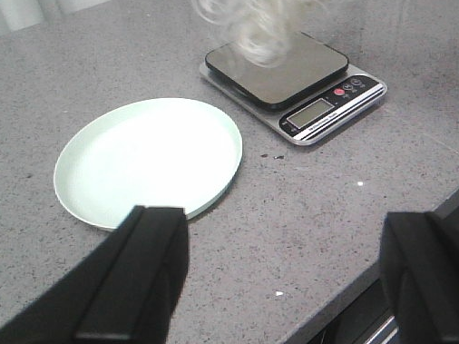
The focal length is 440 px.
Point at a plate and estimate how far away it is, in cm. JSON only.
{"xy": [164, 151], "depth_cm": 47.2}
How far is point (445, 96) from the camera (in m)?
0.537
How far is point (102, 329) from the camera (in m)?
0.073
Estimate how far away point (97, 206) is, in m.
0.415
